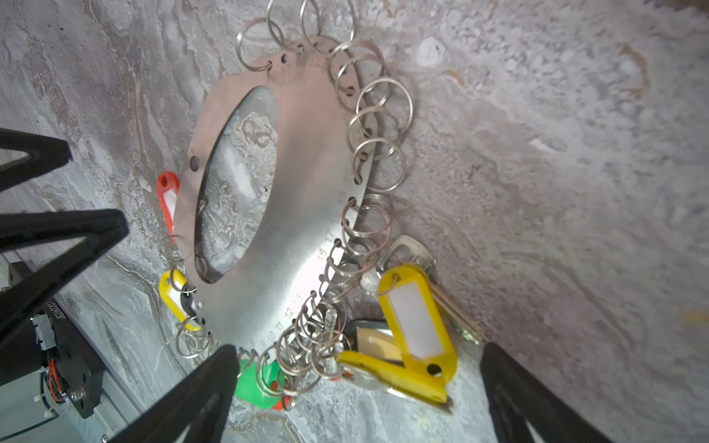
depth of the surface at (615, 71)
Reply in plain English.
From where the picture was taken, the surface at (615, 71) is about 0.077 m away.
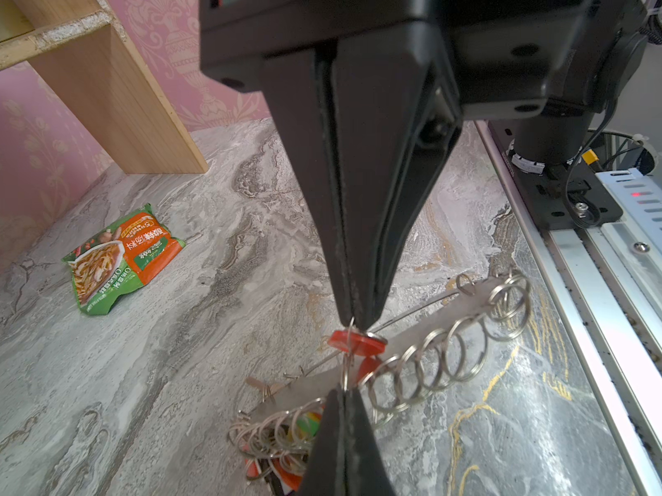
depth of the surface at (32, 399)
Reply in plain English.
From where the picture was taken, the surface at (32, 399) is about 0.284 m away.
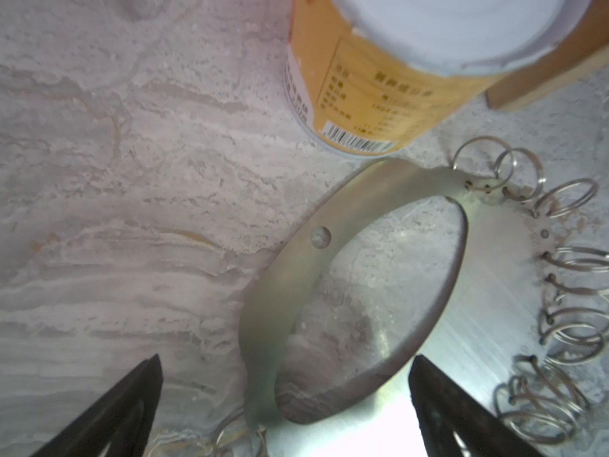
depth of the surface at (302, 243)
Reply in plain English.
From where the picture was taken, the surface at (302, 243) is about 0.114 m away.
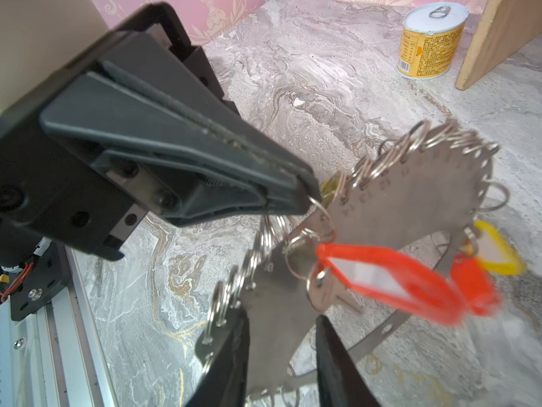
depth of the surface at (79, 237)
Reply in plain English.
From where the picture was taken, the surface at (79, 237) is about 0.095 m away.
